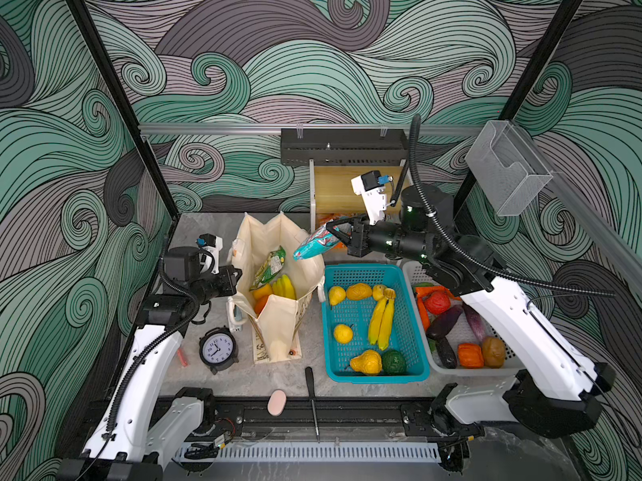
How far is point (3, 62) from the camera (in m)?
0.552
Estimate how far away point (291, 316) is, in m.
0.692
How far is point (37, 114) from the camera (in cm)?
62.3
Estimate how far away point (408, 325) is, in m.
0.837
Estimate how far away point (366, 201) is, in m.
0.511
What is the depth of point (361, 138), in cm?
97.4
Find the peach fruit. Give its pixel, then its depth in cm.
(266, 290), 93.2 cm
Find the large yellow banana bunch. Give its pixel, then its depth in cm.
(283, 286), 92.5 cm
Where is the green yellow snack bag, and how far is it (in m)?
(273, 264), 0.944 m
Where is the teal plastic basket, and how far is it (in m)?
(372, 333), 0.861 m
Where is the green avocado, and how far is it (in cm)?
(393, 361), 79.4 cm
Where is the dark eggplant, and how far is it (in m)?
(448, 358), 0.814 m
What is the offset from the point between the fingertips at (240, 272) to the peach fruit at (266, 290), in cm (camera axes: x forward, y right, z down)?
17.6, 4.7, 7.9
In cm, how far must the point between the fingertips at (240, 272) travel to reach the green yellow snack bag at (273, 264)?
20.0
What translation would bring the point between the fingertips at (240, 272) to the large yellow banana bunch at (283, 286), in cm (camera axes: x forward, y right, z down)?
16.9, 10.3, 6.6
